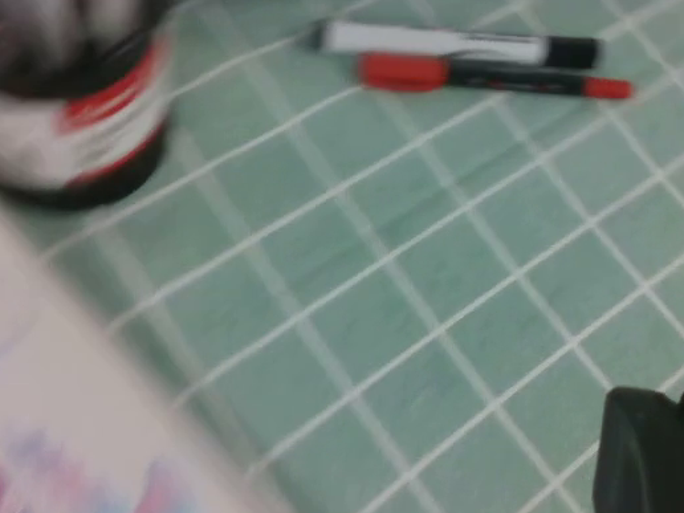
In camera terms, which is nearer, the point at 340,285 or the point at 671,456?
the point at 671,456

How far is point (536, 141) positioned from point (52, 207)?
22.0cm

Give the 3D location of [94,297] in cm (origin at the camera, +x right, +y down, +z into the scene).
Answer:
(-9.7, 1.6, 31.7)

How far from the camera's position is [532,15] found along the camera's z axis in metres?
0.412

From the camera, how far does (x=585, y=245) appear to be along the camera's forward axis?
0.363 m

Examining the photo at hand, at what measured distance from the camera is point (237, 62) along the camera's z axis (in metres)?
0.368

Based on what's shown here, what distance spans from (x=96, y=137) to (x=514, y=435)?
198 mm

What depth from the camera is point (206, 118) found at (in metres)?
0.355

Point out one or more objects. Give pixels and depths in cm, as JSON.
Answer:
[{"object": "pen", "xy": [495, 78], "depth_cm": 38.5}, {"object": "holder", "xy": [70, 97], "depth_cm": 26.3}]

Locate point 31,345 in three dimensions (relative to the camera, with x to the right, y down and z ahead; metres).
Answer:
(-0.115, 0.033, 0.301)

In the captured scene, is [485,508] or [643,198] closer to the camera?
[485,508]

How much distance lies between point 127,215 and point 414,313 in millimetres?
125

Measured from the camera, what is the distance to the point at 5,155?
29.3 centimetres

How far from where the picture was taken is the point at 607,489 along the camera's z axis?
111 mm

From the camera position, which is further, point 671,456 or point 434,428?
point 434,428

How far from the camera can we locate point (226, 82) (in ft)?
1.191

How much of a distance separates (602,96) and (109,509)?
28.8 cm

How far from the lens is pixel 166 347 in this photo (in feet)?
1.034
